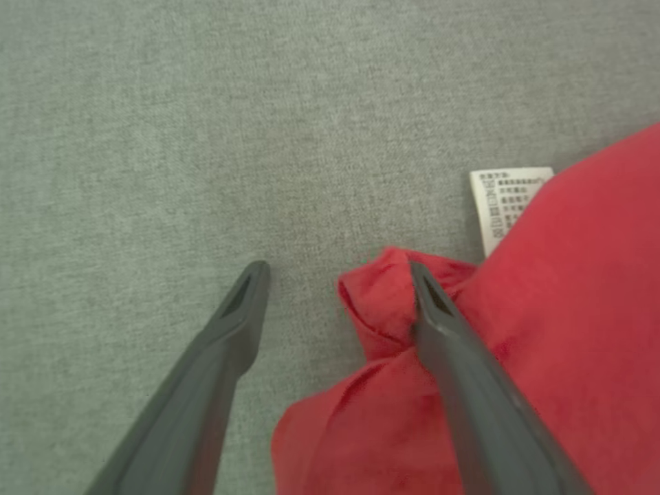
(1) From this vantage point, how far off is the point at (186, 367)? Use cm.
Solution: 6.8
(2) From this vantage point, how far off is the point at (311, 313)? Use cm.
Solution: 9.8
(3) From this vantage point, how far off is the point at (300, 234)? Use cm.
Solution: 10.2
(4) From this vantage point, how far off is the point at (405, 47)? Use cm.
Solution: 11.8
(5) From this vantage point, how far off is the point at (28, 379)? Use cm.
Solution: 8.9
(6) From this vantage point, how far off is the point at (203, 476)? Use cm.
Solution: 5.8
